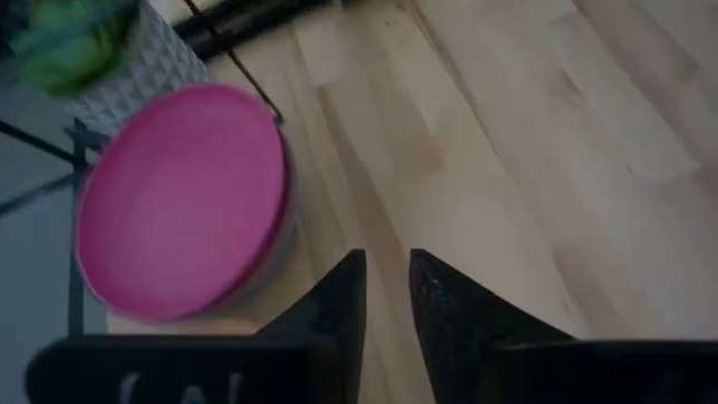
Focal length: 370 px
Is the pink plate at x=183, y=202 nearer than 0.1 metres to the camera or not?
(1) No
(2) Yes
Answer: 1
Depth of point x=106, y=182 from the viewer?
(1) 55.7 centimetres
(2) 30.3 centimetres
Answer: 2
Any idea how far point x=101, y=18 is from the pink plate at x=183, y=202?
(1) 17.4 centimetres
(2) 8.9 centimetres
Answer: 1
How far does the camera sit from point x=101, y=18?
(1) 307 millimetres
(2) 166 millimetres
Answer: 1
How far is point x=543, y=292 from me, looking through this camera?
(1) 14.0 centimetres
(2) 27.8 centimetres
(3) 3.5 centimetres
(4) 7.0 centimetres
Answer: 2
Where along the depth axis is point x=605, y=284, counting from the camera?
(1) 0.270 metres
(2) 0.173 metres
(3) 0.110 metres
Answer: 1
